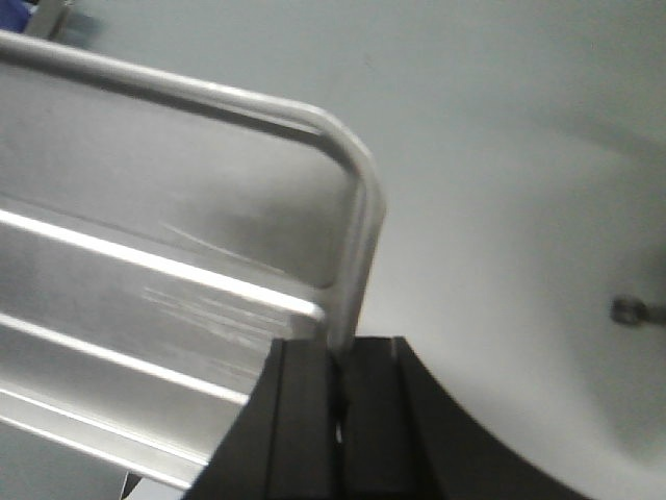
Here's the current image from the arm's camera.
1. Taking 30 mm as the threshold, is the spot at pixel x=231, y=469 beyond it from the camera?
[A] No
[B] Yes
B
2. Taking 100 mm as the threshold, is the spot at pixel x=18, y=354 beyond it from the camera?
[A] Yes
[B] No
A
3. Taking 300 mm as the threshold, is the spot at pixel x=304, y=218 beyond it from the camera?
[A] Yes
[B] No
B
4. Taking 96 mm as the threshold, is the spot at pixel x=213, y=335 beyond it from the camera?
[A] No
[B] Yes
B
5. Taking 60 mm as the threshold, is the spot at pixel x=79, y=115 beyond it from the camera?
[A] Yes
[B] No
A
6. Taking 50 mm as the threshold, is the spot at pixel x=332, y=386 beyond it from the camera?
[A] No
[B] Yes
B
